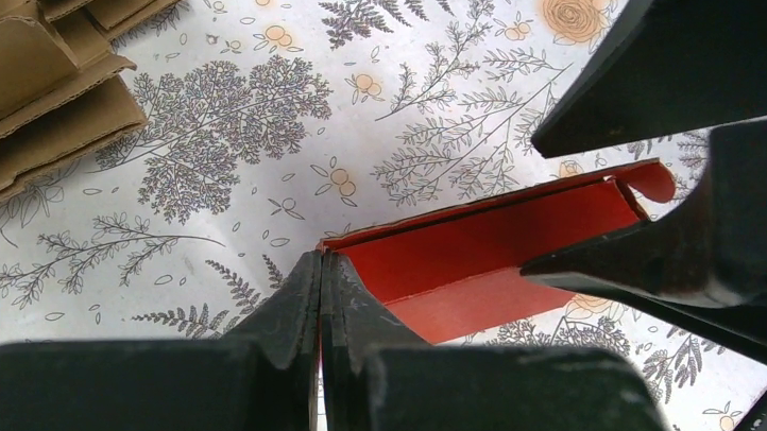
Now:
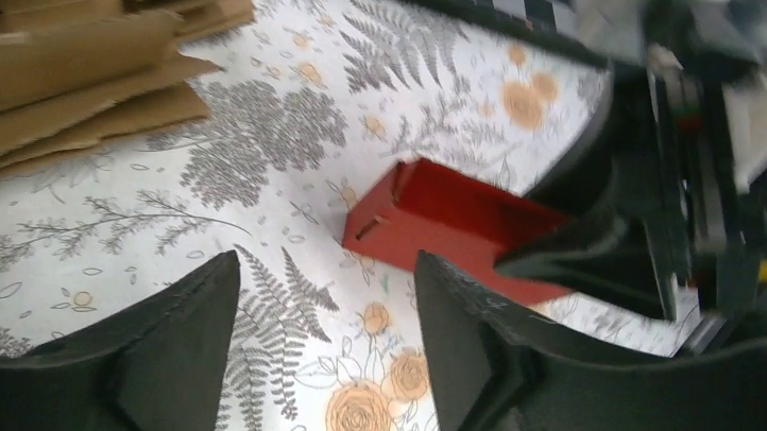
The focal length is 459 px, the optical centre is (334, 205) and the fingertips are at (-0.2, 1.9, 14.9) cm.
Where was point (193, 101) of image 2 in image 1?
[126, 107]
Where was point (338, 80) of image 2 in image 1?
[315, 37]
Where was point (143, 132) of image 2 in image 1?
[67, 157]
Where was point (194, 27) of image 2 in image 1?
[124, 14]
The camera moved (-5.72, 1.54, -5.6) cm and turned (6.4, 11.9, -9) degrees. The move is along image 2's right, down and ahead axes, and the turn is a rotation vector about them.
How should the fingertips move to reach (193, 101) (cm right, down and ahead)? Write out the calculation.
Match in image 1: (126, 107)
Lens distortion: small
Corrected for the turn = (126, 107) rotated by (-6.4, -11.9, 9) degrees = (21, 109)
Disparity in x = 21 - 193 = -172 px
Pixels from centre = 21 - 334 = -313 px
Depth = (focal length × move right - pixels from centre × move ahead) / disparity = (459 × (-5.72) - (-313) × (-5.6)) / (-172) = (-2625.48 - 1752.8) / (-172) = -4378.28 / (-172) = 25.5 cm
Right of the camera = (x - centre x) × depth / focal length = (193 - 334) × 25.5 / 459 = -7.8 cm
Down from the camera = (y - centre y) × depth / focal length = (101 - 205) × 25.5 / 459 = -5.8 cm
Offset = (right, down, depth) - fingertips = (-7.8, -5.8, 25.5) - (-0.2, 1.9, 14.9) = (-7.6, -7.7, 10.6) cm
Between the fingers? no
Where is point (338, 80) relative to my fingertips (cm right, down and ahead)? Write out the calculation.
Match in image 1: (315, 37)
Lens distortion: small
Corrected for the turn = (315, 37) rotated by (-6.4, -11.9, 9) degrees = (243, 81)
Disparity in x = 243 - 338 = -95 px
Pixels from centre = 243 - 334 = -91 px
Depth = (focal length × move right - pixels from centre × move ahead) / disparity = (459 × (-5.72) - (-91) × (-5.6)) / (-95) = (-2625.48 - 509.6) / (-95) = -3135.08 / (-95) = 33.0 cm
Right of the camera = (x - centre x) × depth / focal length = (338 - 334) × 33.0 / 459 = 0.3 cm
Down from the camera = (y - centre y) × depth / focal length = (80 - 205) × 33.0 / 459 = -9.0 cm
Offset = (right, down, depth) - fingertips = (0.3, -9.0, 33.0) - (-0.2, 1.9, 14.9) = (0.5, -10.9, 18.1) cm
Between the fingers? no
